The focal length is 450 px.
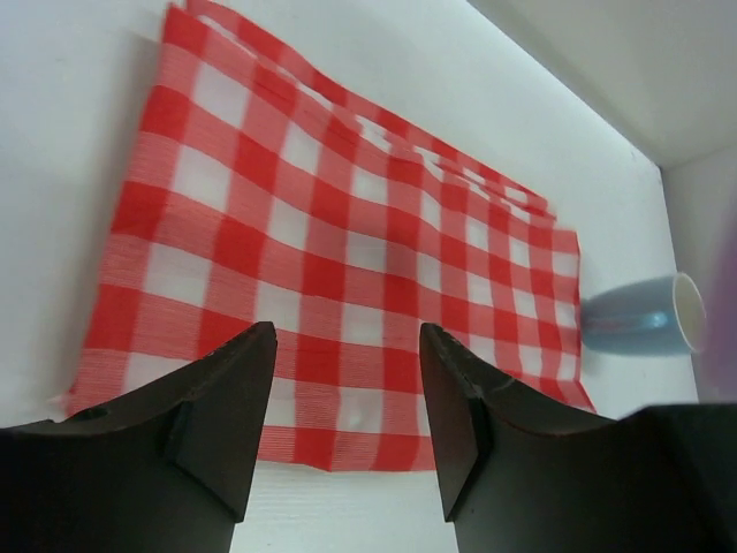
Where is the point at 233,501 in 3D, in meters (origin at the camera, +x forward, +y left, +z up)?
(0.106, 0.033, -0.052)

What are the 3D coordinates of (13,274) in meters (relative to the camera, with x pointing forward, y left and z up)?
(0.208, 0.167, 0.004)

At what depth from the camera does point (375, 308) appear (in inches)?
12.44

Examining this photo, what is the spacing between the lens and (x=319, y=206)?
308 millimetres

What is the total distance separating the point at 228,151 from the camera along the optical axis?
0.25 metres

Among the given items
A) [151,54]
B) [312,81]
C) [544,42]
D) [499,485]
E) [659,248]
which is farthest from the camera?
[659,248]

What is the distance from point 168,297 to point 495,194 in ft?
1.10

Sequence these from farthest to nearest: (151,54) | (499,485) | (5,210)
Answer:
(151,54) > (5,210) > (499,485)

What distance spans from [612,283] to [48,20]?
0.61 meters

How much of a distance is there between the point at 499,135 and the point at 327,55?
0.719ft

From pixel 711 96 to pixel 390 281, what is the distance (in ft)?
2.13

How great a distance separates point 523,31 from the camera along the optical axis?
0.57 m

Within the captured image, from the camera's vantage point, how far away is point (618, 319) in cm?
46.8

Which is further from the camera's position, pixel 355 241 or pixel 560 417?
pixel 355 241

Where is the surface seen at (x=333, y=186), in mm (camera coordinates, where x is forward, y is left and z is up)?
(321, 27, 69)

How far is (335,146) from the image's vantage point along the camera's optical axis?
325 mm

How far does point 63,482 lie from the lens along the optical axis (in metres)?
0.05

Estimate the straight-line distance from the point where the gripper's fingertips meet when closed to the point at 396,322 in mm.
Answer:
174

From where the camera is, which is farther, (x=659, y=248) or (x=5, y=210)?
(x=659, y=248)

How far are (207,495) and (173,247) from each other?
16.4cm

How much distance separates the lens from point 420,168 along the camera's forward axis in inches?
14.89

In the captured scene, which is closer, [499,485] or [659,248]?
[499,485]

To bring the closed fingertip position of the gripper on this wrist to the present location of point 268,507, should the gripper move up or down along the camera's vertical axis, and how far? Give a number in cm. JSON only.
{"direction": "down", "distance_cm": 11.2}

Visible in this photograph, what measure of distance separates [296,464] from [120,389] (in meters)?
0.12

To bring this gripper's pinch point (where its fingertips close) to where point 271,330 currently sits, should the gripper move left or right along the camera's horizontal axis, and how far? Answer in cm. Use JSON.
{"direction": "left", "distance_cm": 2.7}

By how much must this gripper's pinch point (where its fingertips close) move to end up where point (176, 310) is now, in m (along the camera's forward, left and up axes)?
(0.070, 0.089, 0.003)

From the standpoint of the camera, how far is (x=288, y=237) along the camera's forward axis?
28.4cm
